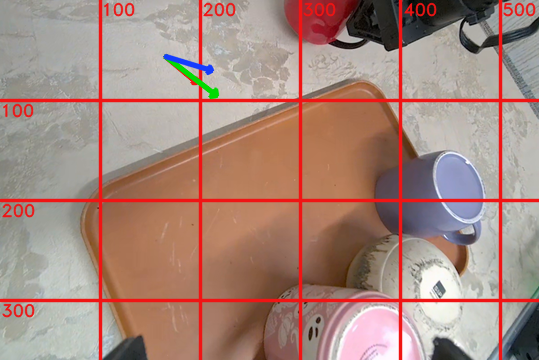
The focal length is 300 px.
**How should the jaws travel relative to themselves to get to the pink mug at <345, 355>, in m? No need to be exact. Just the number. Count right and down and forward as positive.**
(+0.04, +0.11, +0.06)

